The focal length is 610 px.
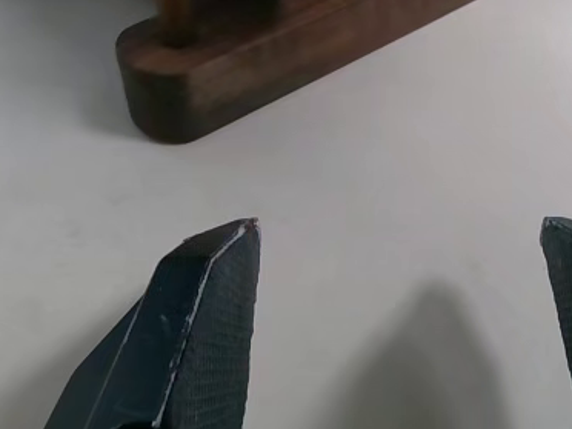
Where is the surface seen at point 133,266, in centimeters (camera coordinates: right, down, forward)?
(-3.0, 1.0, 12.3)

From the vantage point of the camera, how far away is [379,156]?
0.145 metres

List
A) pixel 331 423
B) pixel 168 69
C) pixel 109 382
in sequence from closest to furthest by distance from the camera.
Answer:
1. pixel 109 382
2. pixel 331 423
3. pixel 168 69

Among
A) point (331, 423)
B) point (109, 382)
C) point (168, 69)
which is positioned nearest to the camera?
point (109, 382)

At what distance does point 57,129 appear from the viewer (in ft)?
0.489

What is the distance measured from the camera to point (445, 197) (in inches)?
5.33

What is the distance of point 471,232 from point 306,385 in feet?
0.162

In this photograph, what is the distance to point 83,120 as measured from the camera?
0.152 m

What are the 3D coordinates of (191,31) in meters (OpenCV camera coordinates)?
(-0.021, -0.041, 0.135)

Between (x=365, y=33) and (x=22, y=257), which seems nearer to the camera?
(x=22, y=257)

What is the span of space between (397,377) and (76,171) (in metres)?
0.084

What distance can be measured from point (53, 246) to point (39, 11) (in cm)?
9.2

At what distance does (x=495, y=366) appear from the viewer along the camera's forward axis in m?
0.108

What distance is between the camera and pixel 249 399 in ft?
0.342

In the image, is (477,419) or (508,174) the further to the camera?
(508,174)

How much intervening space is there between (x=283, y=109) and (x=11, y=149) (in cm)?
6.4

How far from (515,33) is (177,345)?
158 mm

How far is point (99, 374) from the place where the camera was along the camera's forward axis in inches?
2.67

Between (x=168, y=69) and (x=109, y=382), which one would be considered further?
(x=168, y=69)

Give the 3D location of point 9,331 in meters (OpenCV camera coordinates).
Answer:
(-0.049, 0.021, 0.114)

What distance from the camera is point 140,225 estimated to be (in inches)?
5.13

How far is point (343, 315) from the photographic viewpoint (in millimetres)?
115
